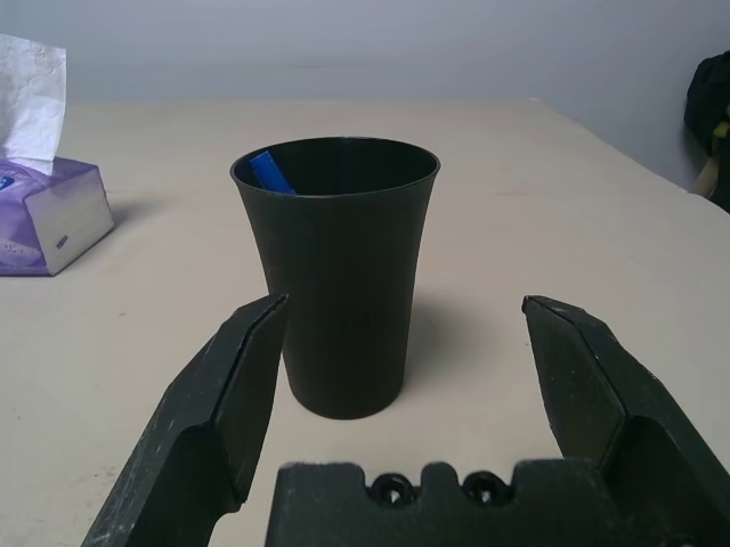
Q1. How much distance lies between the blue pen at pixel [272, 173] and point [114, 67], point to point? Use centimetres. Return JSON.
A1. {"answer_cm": 129.8}

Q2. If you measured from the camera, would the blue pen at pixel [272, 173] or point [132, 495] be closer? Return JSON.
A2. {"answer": "point [132, 495]"}

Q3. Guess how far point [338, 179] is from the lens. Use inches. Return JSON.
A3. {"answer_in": 8.6}

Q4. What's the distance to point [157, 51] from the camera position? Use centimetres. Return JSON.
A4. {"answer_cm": 117.0}

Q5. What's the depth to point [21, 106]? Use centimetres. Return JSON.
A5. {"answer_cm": 34.1}

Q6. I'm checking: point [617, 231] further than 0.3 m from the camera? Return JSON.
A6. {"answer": true}

